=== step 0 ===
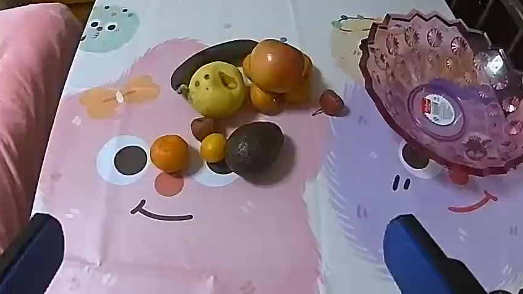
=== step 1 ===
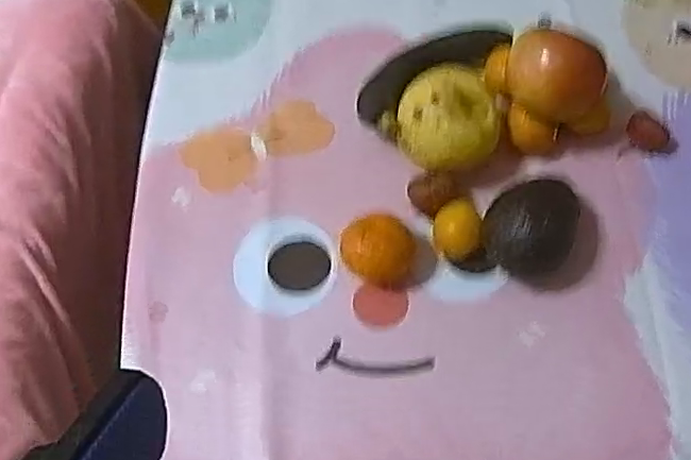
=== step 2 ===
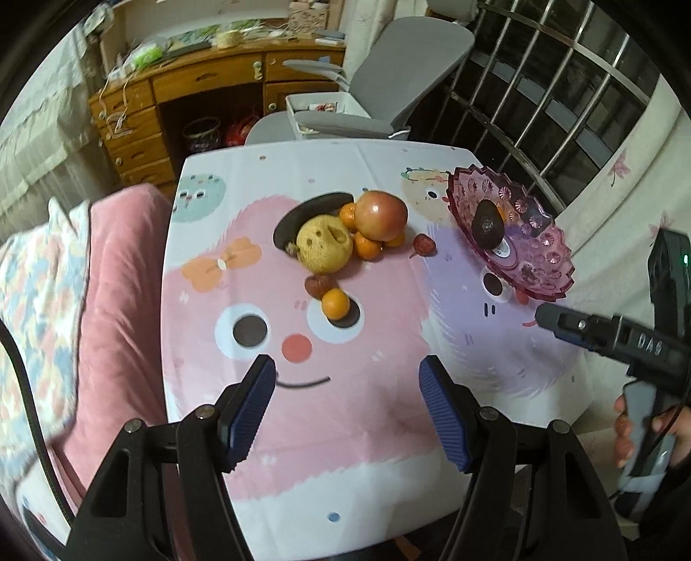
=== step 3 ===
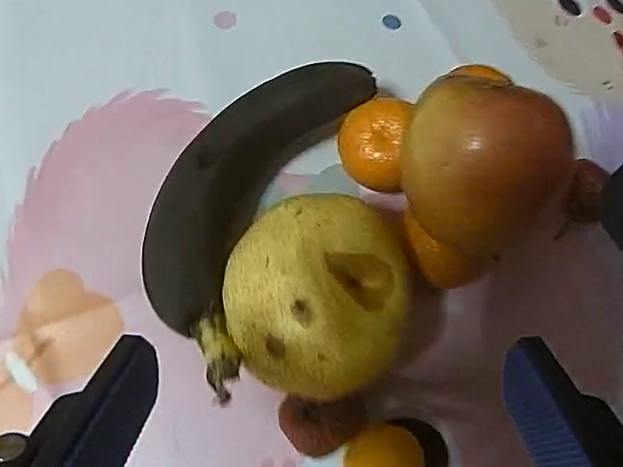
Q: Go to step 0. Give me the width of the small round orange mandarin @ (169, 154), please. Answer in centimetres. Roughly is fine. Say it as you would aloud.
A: Five centimetres.
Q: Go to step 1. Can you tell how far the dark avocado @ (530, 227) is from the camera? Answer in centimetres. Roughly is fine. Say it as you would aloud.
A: Thirty-eight centimetres.
